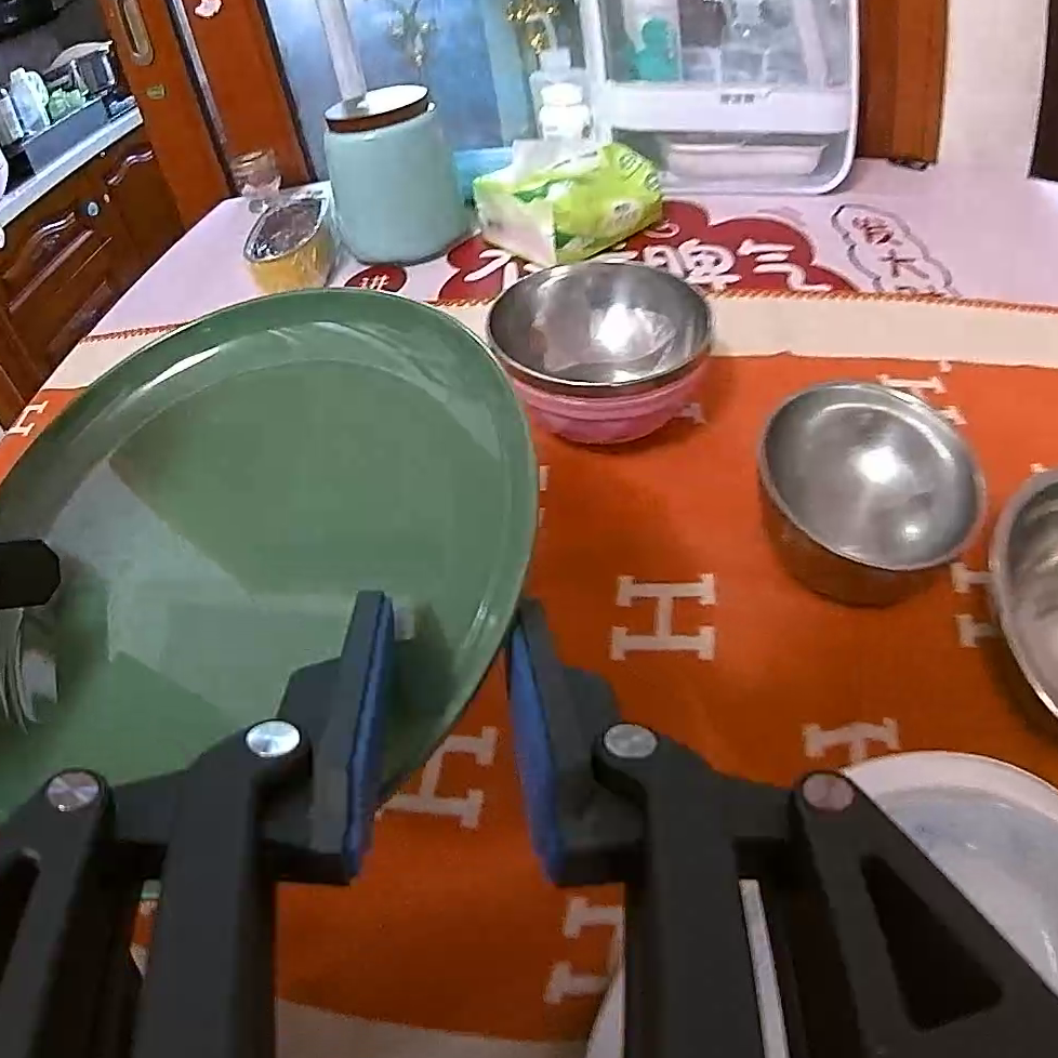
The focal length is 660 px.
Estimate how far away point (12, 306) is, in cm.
119.8
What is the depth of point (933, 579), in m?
0.25
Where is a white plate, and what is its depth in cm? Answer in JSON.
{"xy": [940, 796], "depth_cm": 16.7}
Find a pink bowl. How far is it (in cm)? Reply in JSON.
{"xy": [609, 415], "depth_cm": 30.7}
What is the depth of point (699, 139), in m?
0.52
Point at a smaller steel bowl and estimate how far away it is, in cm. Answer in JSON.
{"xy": [580, 328], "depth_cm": 36.7}
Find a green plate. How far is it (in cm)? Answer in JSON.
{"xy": [296, 450], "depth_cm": 17.2}
